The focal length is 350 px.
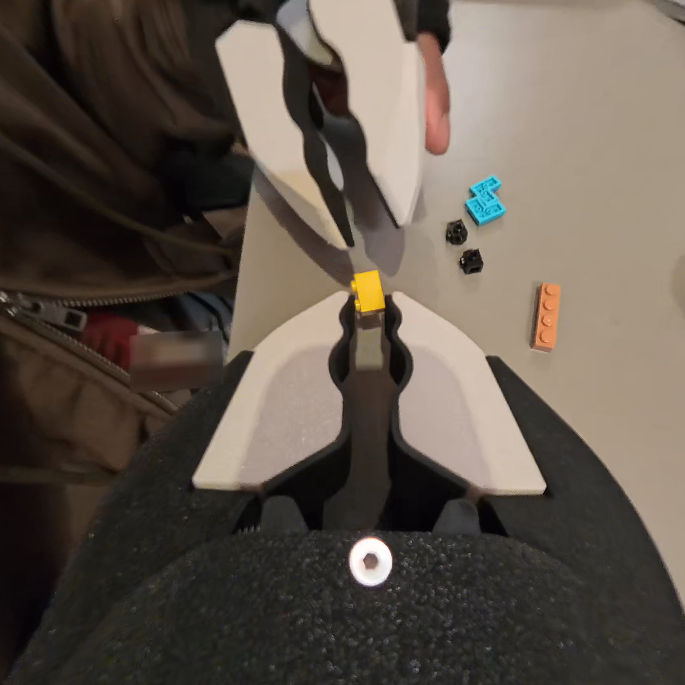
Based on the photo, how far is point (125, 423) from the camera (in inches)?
7.91

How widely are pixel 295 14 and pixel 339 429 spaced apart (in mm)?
161

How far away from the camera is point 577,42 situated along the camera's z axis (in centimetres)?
21.2

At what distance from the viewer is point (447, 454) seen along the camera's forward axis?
7.0cm

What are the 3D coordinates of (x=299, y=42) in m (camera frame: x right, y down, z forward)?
(-0.017, -0.125, 0.138)

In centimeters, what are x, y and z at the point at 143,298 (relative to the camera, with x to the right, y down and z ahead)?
(-11.7, -2.7, 21.7)

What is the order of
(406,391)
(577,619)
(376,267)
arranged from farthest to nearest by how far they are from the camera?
(376,267) → (406,391) → (577,619)

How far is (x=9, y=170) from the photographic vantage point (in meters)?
0.178

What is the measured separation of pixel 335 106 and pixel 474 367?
15.6 centimetres

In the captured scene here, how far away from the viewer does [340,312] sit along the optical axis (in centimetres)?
11.3

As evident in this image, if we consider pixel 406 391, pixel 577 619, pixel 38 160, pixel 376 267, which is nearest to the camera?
pixel 577 619

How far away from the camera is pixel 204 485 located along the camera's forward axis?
2.66 inches

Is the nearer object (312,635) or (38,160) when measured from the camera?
(312,635)

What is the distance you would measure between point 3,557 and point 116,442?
5.5 cm

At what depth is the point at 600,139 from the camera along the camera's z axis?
0.183 m

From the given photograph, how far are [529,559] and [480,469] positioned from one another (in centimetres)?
1.8

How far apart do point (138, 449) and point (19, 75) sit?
209mm

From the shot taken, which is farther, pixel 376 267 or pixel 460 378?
pixel 376 267

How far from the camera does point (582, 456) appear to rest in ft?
0.223

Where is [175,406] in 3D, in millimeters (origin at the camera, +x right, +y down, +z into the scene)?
(-93, 36, 211)

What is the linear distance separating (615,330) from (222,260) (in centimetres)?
25.3

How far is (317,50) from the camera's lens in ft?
0.459
